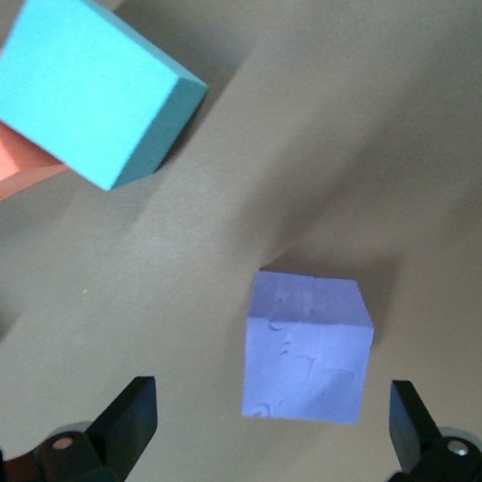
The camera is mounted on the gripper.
Robot: what's my move to the blue block at 77,81 in my own frame, on all axes?
Options: left 8 centimetres, down 13 centimetres, forward 1 centimetre | right 8 centimetres, up 13 centimetres, forward 1 centimetre | left 8 centimetres, up 13 centimetres, forward 1 centimetre | right 8 centimetres, down 13 centimetres, forward 1 centimetre
Answer: left 8 centimetres, up 13 centimetres, forward 1 centimetre
right of the claw: the orange block at 6,163?
Options: No | Yes
Answer: No
Moving forward 3.4 centimetres along where it's aimed, does the hand stay short of the orange block at 6,163?
Options: Yes | No
Answer: No
